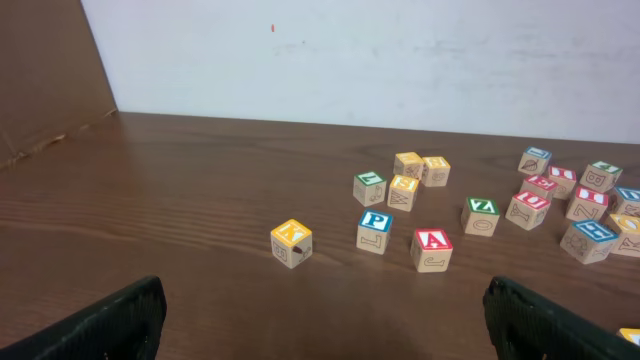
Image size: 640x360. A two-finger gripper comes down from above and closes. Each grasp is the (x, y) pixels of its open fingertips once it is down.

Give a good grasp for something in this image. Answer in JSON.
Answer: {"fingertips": [[262, 238], [325, 262]]}

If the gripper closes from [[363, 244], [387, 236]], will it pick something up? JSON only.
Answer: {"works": false, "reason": "too_narrow"}

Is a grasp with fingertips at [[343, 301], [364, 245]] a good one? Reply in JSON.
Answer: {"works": false, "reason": "finger_hits_object"}

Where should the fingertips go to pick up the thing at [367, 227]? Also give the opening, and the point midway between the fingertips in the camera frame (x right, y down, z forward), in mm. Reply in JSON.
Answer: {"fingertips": [[350, 231], [398, 244]], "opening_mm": 52, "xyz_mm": [55, 60, 344]}

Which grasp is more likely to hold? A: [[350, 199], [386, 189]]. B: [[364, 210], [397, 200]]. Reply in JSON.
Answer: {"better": "A", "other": "slips"}

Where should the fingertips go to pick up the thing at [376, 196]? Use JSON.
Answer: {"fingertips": [[347, 188], [379, 205]]}

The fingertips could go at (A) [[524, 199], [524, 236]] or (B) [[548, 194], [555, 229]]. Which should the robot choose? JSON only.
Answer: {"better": "A", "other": "slips"}

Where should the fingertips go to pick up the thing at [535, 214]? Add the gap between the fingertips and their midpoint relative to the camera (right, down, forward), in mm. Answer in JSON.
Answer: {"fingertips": [[506, 205], [544, 228]], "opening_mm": 49, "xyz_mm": [235, 42, 375]}

